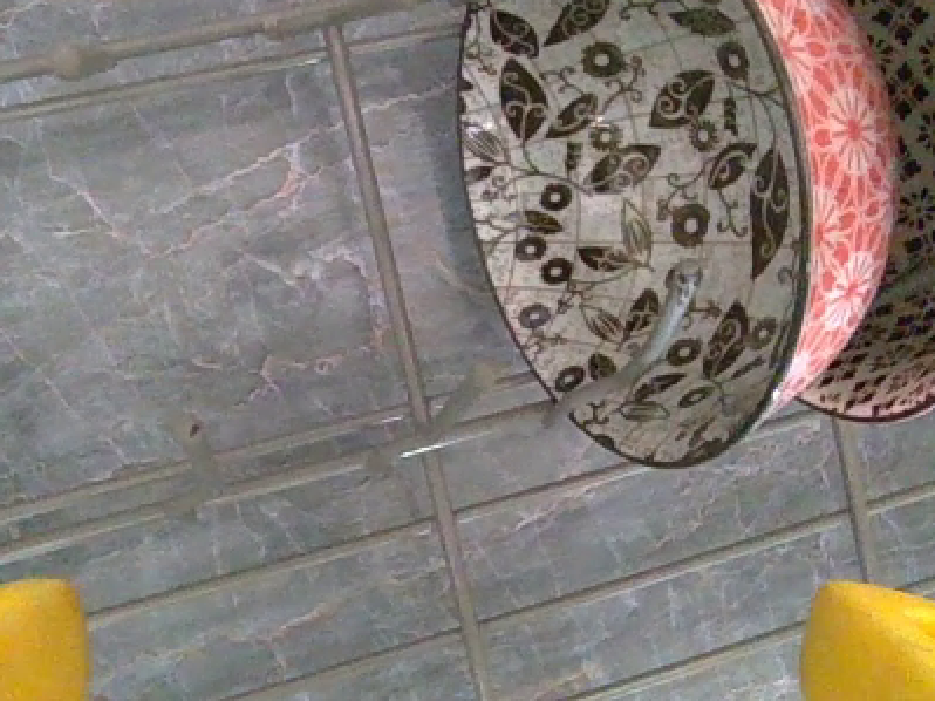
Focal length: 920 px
1. If the goal is to move the gripper away from the pink bowl near (844, 111), is the correct sideways direction left or right? Answer in JSON.
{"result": "left"}
2. Will the fingertips go beyond the pink bowl near (844, 111) if the gripper is pushed forward 3.9 cm? Answer in JSON.
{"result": false}
